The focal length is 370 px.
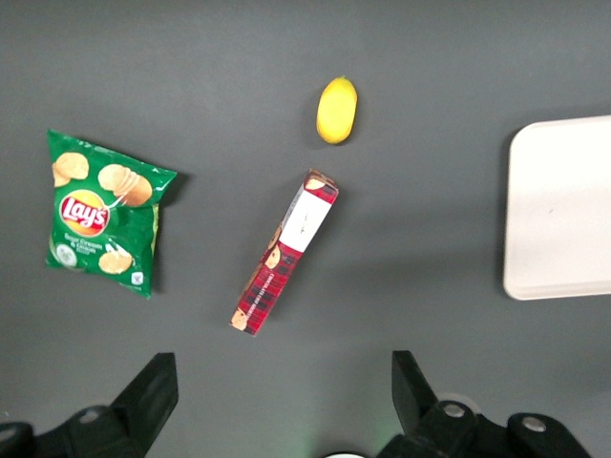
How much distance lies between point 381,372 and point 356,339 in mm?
78

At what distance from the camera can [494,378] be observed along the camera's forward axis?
62.8 cm

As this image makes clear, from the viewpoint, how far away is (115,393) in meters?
0.649

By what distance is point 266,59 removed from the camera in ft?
1.647

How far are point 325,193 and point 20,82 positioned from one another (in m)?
0.453

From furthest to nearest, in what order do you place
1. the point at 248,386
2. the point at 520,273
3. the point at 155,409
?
the point at 248,386
the point at 520,273
the point at 155,409

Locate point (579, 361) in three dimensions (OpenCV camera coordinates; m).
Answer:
(0.452, 0.212, 0.613)

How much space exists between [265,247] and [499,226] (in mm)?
359

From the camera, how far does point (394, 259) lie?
578mm

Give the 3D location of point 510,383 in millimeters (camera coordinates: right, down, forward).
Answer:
(346, 255, 629)

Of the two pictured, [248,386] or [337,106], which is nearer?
[337,106]

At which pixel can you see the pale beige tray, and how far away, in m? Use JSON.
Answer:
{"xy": [564, 209], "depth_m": 0.545}

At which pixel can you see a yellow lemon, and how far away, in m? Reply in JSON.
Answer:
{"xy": [337, 109], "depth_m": 0.458}

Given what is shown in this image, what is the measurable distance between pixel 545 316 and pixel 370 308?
0.283m

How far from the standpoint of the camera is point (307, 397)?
2.122 feet

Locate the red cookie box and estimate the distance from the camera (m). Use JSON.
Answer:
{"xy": [284, 251], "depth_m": 0.491}

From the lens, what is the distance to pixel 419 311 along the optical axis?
23.61 inches

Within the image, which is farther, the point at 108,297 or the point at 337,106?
the point at 108,297

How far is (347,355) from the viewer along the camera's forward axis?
624mm

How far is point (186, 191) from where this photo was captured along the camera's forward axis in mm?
553
